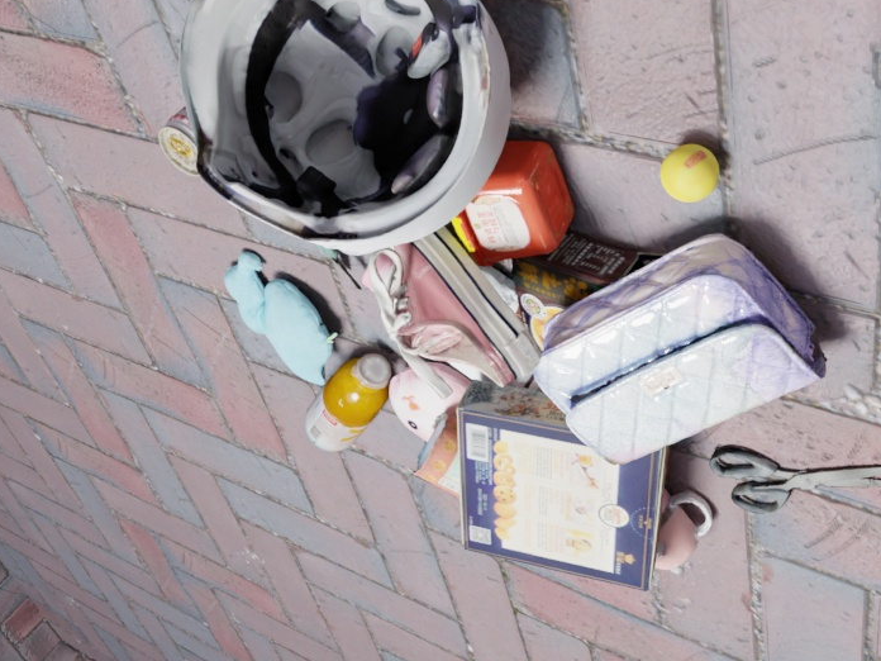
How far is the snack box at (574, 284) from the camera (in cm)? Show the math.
Edge pixels: (538, 341), (656, 252)
Physical size ≈ 12.2 cm
Apparent size = √((656 − 538)² + (341 − 252)²) = 148 px
Focal length ≈ 1160 px
Depth = focal length × physical size / apparent size = 1160 × 12.2 / 148 = 95.6 cm
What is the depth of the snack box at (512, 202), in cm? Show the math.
Edge pixels: (512, 139), (512, 258)
Physical size ≈ 9.3 cm
Apparent size = 258 − 139 = 119 px
Depth = focal length × physical size / apparent size = 1160 × 9.3 / 119 = 90.7 cm
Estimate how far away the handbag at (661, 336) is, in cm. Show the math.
Edge pixels: (558, 408), (789, 293)
Physical size ≈ 19.5 cm
Apparent size = √((789 − 558)² + (408 − 293)²) = 258 px
Depth = focal length × physical size / apparent size = 1160 × 19.5 / 258 = 87.7 cm
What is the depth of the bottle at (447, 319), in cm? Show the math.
Edge pixels: (364, 270), (535, 365)
Physical size ≈ 18.2 cm
Apparent size = √((535 − 364)² + (365 − 270)²) = 196 px
Depth = focal length × physical size / apparent size = 1160 × 18.2 / 196 = 107.7 cm
